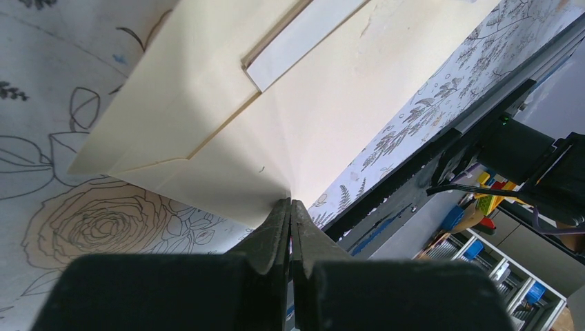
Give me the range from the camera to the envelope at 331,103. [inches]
about 5.0 in
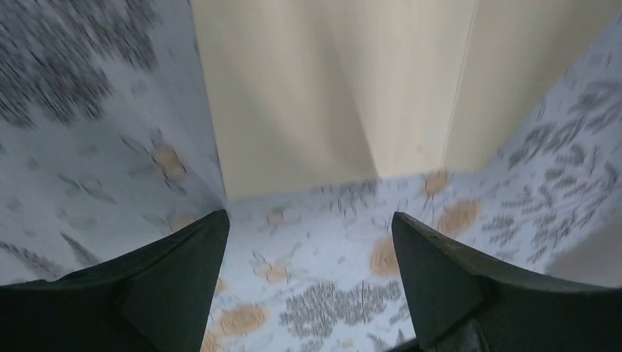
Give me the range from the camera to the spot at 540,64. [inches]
about 5.9 in
